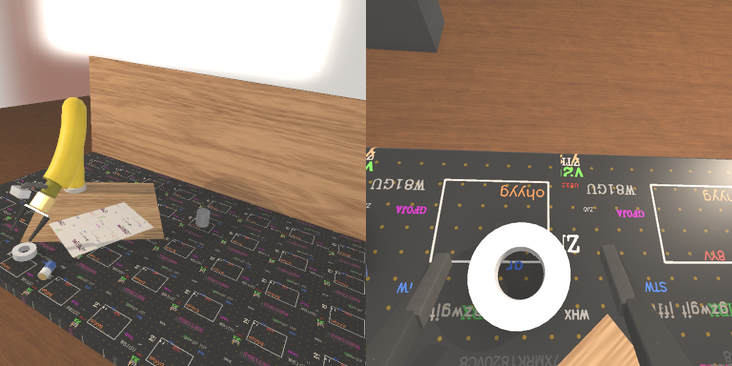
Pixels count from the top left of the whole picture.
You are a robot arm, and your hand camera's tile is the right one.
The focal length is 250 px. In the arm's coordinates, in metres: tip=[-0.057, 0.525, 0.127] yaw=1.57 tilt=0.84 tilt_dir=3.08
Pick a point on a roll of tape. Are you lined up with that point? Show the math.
Roll of tape: at (488, 272)
Going straight down, the gripper lands at: (527, 268)
Error right in the picture: about -0.024 m
Error up in the picture: about -0.003 m
Picture right, in the arm's axes = (cos(yaw), sin(yaw)) = (cos(1.57), sin(1.57)) = (0.001, 1.000)
Picture up, in the arm's axes = (-sin(yaw), cos(yaw)) = (-1.000, 0.001)
Move = error right * picture right + error up * picture up = -0.024 * (0.001, 1.000) + (-0.003) * (-1.000, 0.001) = (0.003, -0.024) m
Target = tip + move = (-0.057, 0.525) + (0.003, -0.024) = (-0.054, 0.501) m
Length of the move = sqrt(0.003^2 + (-0.024)^2) = 0.024 m
Lined up (within 0.02 m)? 0.024 >= 0.02, so no
